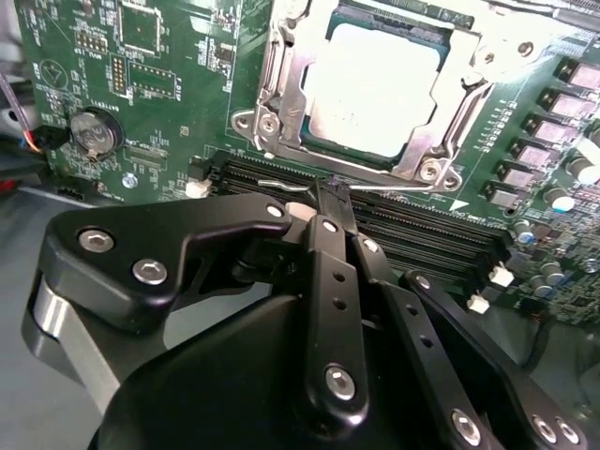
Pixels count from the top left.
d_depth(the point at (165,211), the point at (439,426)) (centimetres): 2.6
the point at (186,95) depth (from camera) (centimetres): 15.6
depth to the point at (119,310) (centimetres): 6.7
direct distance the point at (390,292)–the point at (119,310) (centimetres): 6.5
